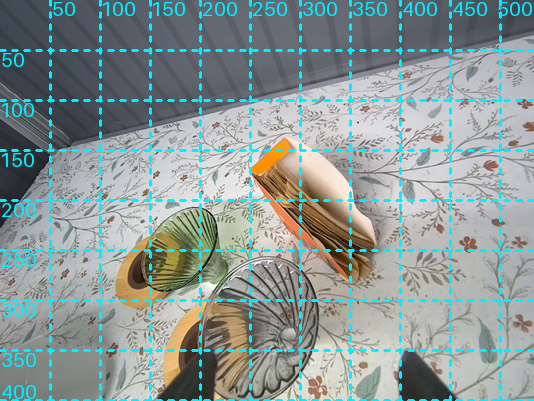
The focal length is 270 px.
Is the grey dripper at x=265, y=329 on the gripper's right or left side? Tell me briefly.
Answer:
Left, no doubt.
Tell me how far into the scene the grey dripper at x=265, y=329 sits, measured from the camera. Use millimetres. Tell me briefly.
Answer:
That's 286 millimetres.
